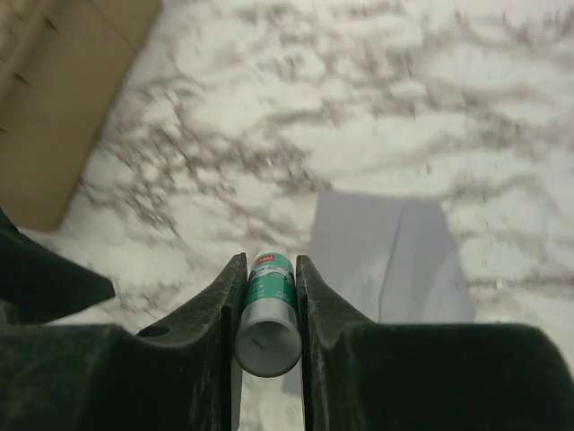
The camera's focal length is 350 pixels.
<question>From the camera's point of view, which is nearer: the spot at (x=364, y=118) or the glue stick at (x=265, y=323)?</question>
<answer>glue stick at (x=265, y=323)</answer>
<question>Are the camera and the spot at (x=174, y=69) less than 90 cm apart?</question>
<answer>Yes</answer>
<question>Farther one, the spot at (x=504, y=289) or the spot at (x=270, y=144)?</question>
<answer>spot at (x=270, y=144)</answer>
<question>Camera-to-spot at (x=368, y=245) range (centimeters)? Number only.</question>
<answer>37.6</answer>
